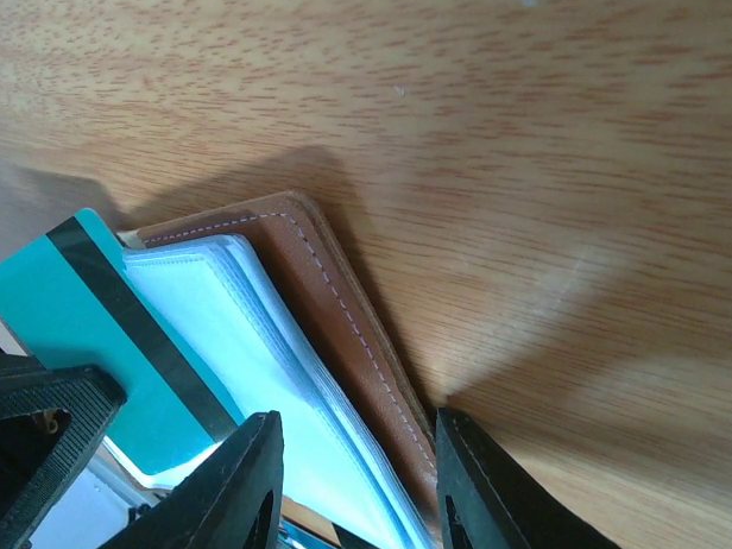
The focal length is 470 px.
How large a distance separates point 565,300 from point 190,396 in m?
0.114

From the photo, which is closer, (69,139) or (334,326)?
(334,326)

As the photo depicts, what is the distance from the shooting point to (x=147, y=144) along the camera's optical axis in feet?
0.321

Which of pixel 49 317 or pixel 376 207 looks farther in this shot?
pixel 49 317

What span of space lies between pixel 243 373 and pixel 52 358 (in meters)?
0.070

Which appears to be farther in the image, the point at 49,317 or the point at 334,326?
the point at 49,317

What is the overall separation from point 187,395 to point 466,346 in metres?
0.095

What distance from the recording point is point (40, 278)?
129 mm

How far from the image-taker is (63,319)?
134 mm

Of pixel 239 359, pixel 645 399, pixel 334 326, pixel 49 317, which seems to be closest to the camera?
pixel 645 399

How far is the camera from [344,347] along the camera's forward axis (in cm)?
9.0

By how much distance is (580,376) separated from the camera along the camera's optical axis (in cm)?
7.1

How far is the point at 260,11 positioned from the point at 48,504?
166 millimetres

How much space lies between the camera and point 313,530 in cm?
19.8

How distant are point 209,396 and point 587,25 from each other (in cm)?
13.1

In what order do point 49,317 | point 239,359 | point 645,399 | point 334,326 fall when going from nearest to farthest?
point 645,399 → point 334,326 → point 239,359 → point 49,317

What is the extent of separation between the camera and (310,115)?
0.070m

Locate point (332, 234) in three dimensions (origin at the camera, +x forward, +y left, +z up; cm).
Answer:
(8.1, 0.6, 0.7)

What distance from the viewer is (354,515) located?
0.414 ft

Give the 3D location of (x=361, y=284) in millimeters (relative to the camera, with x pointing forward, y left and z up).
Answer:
(86, 1, -2)

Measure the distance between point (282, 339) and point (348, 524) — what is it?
7.5 centimetres

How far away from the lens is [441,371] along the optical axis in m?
0.089

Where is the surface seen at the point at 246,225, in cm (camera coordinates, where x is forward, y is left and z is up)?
(8.5, 2.2, 0.9)
